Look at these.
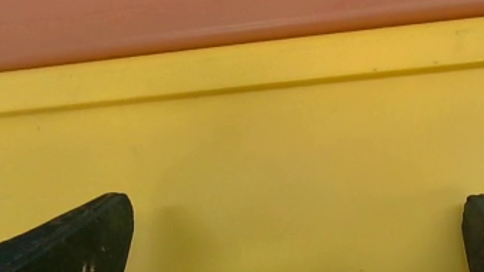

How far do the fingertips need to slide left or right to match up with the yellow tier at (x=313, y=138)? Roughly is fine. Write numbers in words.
Right by five millimetres.
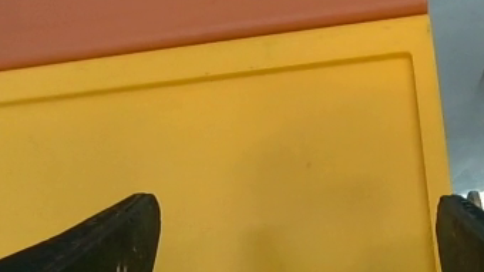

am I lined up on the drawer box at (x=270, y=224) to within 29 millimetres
No.
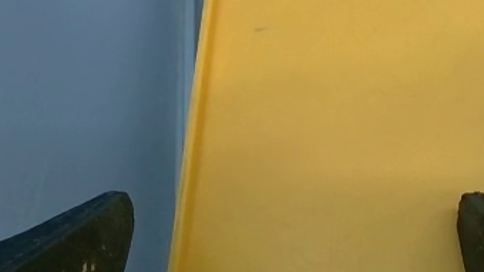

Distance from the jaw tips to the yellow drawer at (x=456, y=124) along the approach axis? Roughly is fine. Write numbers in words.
Twenty-six millimetres.
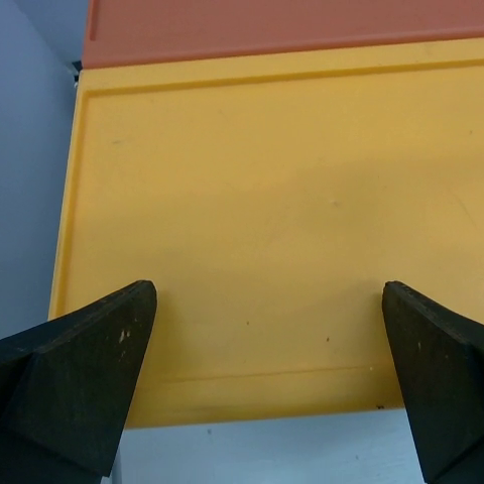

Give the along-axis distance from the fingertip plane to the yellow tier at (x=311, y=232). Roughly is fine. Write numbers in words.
Twenty-seven millimetres.
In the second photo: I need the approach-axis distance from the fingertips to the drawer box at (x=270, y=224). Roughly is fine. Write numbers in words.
Twenty-two millimetres.
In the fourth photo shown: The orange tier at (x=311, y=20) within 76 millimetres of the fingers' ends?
No.
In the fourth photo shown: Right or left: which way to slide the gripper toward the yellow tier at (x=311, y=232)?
Right.
